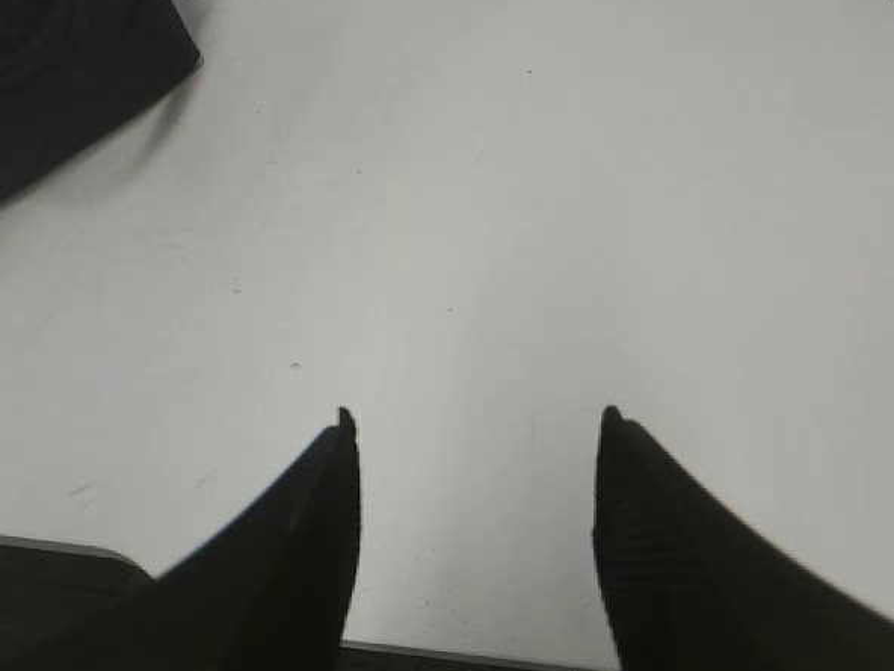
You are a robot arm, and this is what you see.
<question>Is 0.2 m more than the distance from the fingertips to the lunch bag at x=77, y=58?</question>
<answer>no</answer>
